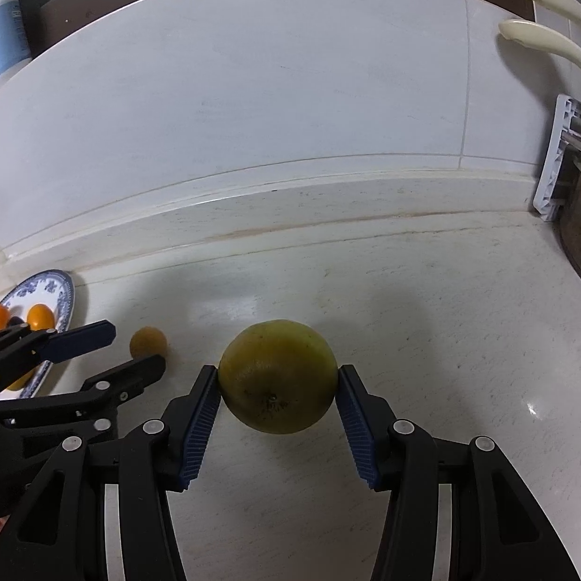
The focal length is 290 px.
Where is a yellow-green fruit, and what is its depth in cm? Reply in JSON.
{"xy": [277, 372], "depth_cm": 10.0}
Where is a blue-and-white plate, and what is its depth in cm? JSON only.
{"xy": [52, 289], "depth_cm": 25.2}
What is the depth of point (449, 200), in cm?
25.0
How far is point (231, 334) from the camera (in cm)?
19.6
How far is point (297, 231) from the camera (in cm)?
26.4
